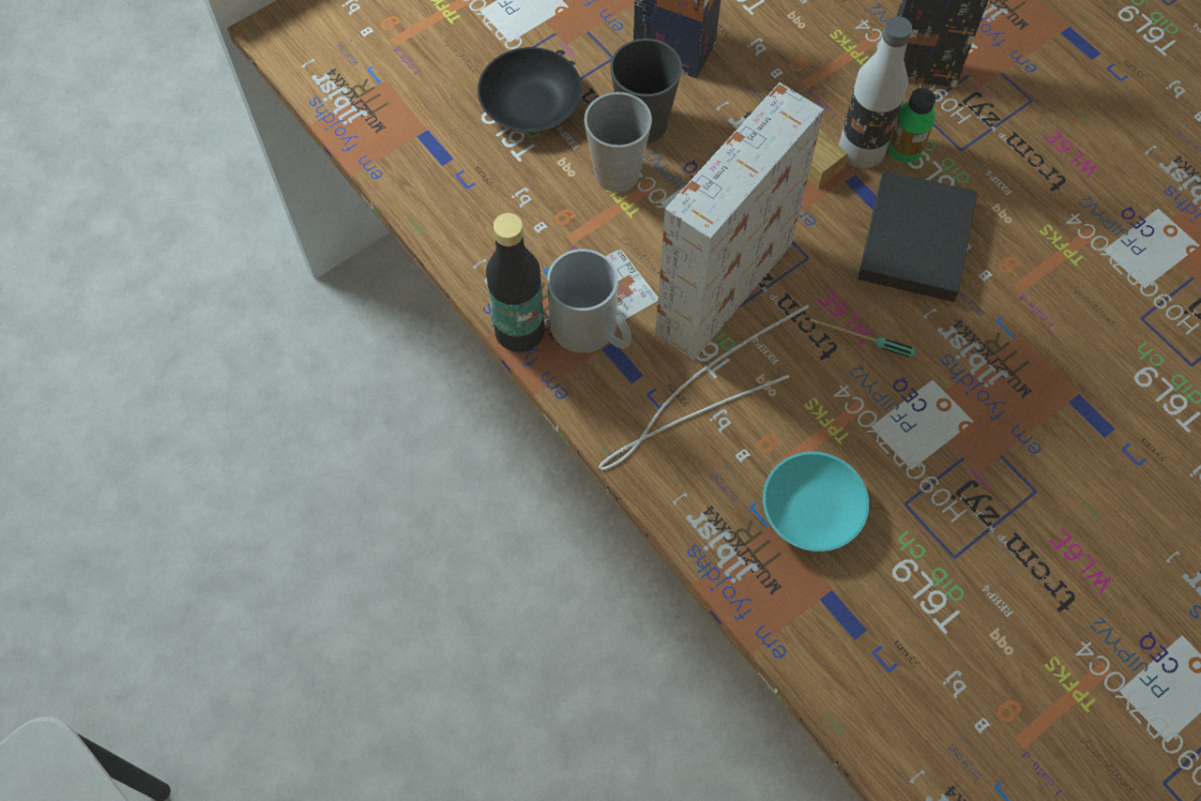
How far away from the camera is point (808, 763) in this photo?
2041 millimetres

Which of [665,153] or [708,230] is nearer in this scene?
[708,230]

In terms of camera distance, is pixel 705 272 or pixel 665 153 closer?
pixel 705 272

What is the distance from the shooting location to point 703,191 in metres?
1.369

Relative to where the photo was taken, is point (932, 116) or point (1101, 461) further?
point (932, 116)

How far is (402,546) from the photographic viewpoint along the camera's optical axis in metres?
2.187

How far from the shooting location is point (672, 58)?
1652mm

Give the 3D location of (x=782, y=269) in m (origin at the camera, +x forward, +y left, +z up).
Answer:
(1.645, -0.223, 0.160)

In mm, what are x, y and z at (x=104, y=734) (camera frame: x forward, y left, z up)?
(2059, 757, -511)

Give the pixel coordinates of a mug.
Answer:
[583,290]

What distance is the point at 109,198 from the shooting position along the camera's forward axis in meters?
2.468

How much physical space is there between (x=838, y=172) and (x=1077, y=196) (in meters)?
0.300

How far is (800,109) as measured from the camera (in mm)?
1413

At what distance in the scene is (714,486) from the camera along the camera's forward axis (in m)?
1.526

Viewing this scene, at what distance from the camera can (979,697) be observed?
1425 mm

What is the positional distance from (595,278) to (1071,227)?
60.1cm

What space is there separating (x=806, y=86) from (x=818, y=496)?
57.4cm

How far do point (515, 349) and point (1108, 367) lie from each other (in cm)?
69.9
